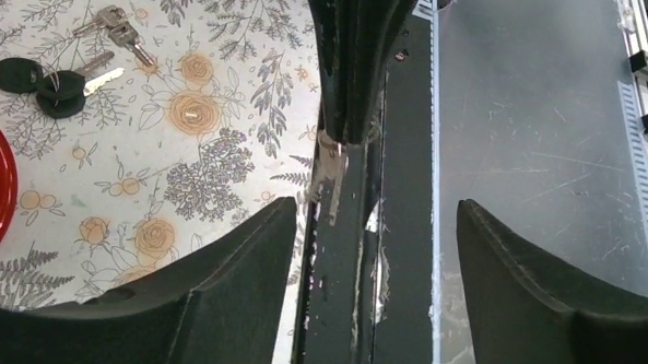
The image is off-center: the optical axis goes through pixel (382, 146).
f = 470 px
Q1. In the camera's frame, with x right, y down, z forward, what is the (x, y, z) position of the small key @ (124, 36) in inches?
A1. [-8.3, -3.5, 15.0]

